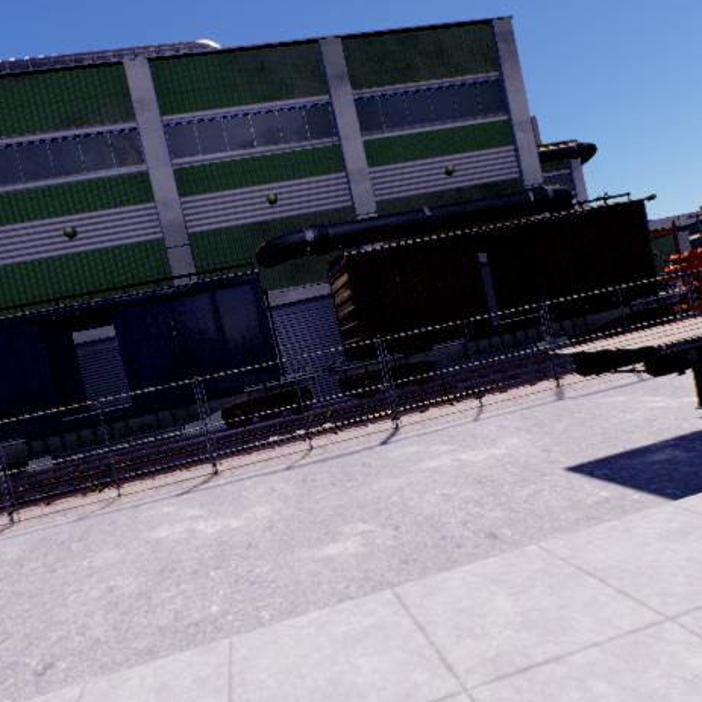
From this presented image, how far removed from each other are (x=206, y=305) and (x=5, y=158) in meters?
11.3

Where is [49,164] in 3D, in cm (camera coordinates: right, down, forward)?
(-1184, -724, 1863)

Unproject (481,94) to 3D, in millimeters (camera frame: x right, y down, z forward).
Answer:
(5762, -11470, 23169)

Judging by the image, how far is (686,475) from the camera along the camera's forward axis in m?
6.06

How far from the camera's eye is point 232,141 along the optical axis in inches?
803

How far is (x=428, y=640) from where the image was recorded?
116 inches

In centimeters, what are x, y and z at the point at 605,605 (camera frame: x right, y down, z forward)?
(155, 157, 300)

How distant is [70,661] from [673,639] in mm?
4911

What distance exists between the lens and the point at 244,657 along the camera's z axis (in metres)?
3.09

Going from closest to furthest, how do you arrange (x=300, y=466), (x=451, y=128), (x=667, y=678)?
(x=667, y=678)
(x=300, y=466)
(x=451, y=128)

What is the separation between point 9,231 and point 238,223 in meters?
8.70

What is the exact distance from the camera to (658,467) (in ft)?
21.3

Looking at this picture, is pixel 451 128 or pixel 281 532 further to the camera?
pixel 451 128

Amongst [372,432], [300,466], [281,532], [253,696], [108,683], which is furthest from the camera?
[372,432]

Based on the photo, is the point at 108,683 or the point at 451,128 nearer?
the point at 108,683

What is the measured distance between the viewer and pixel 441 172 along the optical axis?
22.4 metres

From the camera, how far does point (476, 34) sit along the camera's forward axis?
2313 cm

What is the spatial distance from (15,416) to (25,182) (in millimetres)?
10173

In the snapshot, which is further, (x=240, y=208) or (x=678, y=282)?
(x=678, y=282)

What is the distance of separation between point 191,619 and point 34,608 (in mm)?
2646

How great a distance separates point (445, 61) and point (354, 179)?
699 centimetres

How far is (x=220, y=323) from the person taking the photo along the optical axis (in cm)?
1474

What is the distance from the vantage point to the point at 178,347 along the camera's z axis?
47.1 feet
